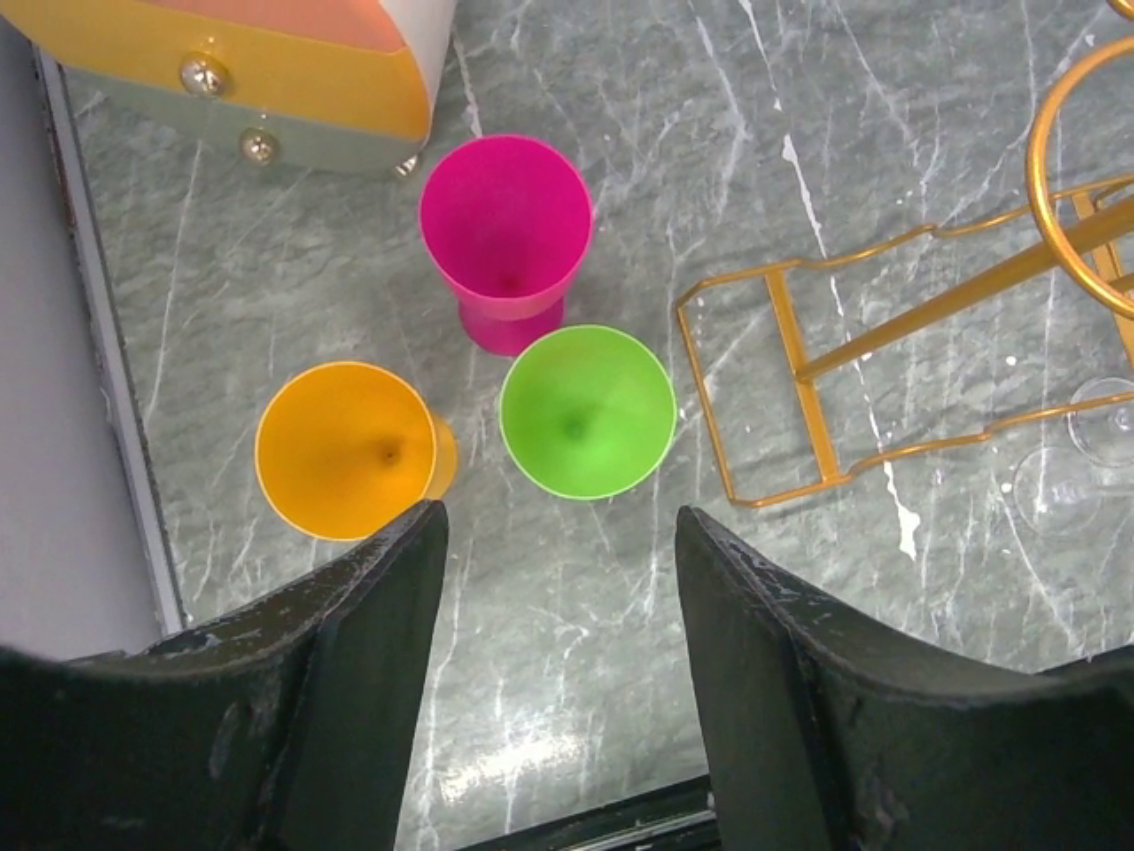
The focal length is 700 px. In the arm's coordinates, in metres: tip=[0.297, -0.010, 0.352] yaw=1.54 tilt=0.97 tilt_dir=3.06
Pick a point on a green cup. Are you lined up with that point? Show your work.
Green cup: pixel (589, 406)
Where the gripper would land if lowered straight down: (541, 504)
Offset right in the picture ≈ 0.028 m
Offset up in the picture ≈ 0.061 m
Picture right, in the arm's axes = (cos(yaw), sin(yaw)) = (cos(1.54), sin(1.54)) = (0.031, 1.000)
Picture up, in the arm's axes = (-sin(yaw), cos(yaw)) = (-1.000, 0.031)
Move = offset right × picture right + offset up × picture up = 0.028 × (0.031, 1.000) + 0.061 × (-1.000, 0.031) = (-0.060, 0.030) m
Goal = tip + move = (0.297, -0.010) + (-0.060, 0.030) = (0.237, 0.020) m
Distance to move = √((-0.060)² + 0.030²) = 0.067 m
Lined up (within 0.02 m)? 0.067 ≥ 0.02, so no
